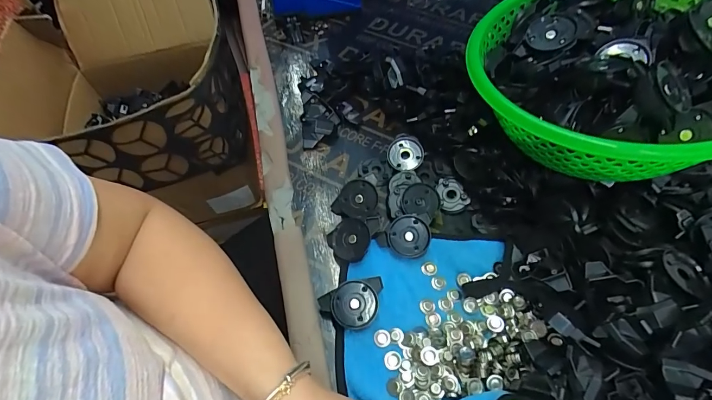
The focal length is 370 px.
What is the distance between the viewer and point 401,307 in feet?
1.171

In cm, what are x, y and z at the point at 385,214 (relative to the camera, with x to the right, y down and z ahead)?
(3.4, 1.6, 42.0)

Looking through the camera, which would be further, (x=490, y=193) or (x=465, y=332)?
(x=490, y=193)

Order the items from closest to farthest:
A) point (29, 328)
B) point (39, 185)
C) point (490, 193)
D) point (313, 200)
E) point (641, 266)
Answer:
1. point (29, 328)
2. point (39, 185)
3. point (641, 266)
4. point (490, 193)
5. point (313, 200)

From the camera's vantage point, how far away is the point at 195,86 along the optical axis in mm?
508

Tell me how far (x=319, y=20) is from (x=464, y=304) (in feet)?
1.663

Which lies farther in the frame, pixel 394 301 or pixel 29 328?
pixel 394 301

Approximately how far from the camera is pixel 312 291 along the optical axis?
0.368 m

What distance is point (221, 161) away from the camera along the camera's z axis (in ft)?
2.005

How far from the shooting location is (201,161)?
59.3cm

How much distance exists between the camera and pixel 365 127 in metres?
0.491

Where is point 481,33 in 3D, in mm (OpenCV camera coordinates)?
(125, -166, 368)

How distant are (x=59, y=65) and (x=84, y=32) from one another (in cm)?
10.4

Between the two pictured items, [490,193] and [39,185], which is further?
[490,193]

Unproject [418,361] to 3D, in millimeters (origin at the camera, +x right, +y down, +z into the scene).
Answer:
(55, 143, 326)

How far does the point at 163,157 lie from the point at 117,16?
40.1 cm

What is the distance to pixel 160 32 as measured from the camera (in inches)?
30.08

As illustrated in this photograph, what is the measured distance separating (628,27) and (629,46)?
35mm

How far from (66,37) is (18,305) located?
0.772 metres

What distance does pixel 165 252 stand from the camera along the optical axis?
0.304 metres

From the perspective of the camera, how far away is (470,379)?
0.315 m

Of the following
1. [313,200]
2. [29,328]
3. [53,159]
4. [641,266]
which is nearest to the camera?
[29,328]

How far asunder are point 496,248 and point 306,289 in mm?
196
